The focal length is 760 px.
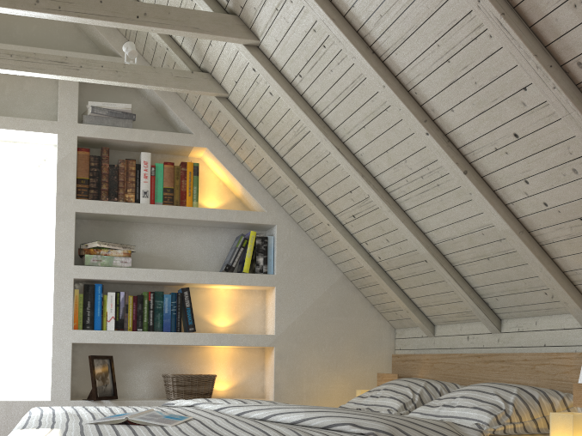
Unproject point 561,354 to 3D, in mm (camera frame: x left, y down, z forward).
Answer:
(-929, 465, 2563)

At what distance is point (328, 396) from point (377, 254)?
2.94ft

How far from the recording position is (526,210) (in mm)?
2476

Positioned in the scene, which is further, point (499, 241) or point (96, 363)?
point (96, 363)

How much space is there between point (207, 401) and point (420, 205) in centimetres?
119

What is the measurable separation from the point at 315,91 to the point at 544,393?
138 cm

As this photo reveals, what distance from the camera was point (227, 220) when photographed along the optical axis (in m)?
4.01

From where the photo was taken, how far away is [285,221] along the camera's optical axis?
4.10 m

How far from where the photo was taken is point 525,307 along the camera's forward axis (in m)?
2.92

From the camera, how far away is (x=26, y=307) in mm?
3989

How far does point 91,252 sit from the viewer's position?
3805 millimetres

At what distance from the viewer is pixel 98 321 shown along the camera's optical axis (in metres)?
3.77

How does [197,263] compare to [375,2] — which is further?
[197,263]

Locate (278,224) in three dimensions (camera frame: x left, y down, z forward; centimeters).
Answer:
(6, 4, 409)

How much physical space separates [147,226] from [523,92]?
2444 millimetres

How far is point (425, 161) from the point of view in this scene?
8.94ft

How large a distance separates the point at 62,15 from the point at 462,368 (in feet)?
6.87

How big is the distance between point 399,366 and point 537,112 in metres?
1.99

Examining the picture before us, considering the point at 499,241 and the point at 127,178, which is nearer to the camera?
the point at 499,241

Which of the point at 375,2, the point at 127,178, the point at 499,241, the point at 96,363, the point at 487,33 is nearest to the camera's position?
the point at 487,33

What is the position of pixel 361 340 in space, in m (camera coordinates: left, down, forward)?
(-0.39, 0.67, 4.10)

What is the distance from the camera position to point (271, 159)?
143 inches

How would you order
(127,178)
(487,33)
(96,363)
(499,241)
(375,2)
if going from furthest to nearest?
(127,178) → (96,363) → (499,241) → (375,2) → (487,33)
